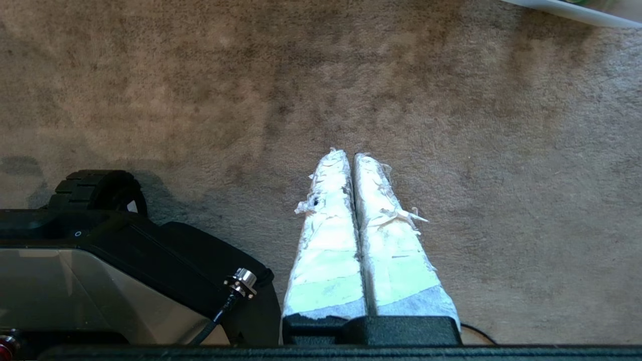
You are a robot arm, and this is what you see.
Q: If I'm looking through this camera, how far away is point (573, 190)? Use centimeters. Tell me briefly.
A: Relative to the camera, point (573, 190) sits at a depth of 51.9 centimeters.
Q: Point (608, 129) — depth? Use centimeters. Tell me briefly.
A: The range from the camera to point (608, 129) is 48.4 centimeters.
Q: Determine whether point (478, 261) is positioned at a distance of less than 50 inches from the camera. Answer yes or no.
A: yes
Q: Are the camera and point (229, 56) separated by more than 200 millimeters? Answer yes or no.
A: yes
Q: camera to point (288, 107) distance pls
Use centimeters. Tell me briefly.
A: Measured from the camera, point (288, 107) is 47.9 centimeters away.
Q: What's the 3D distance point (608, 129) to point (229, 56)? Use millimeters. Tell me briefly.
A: The straight-line distance between point (608, 129) and point (229, 56) is 569 millimeters.
